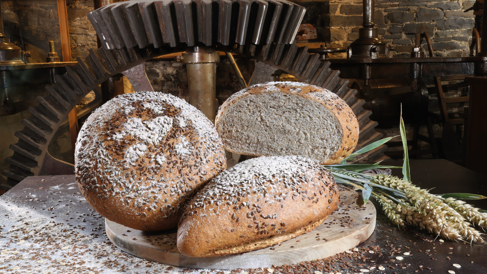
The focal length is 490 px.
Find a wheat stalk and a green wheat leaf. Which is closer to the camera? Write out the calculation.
Wheat stalk: at (431, 211), depth ≈ 65.4 cm
Green wheat leaf: at (405, 148), depth ≈ 77.2 cm
Depths: 65.4 < 77.2
Closer: wheat stalk
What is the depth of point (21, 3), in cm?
198.5
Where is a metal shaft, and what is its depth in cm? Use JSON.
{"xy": [202, 78], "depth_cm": 96.7}
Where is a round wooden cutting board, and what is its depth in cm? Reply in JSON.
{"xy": [284, 253], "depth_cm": 60.6}
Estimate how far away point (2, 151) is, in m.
2.156
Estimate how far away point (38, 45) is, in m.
2.024
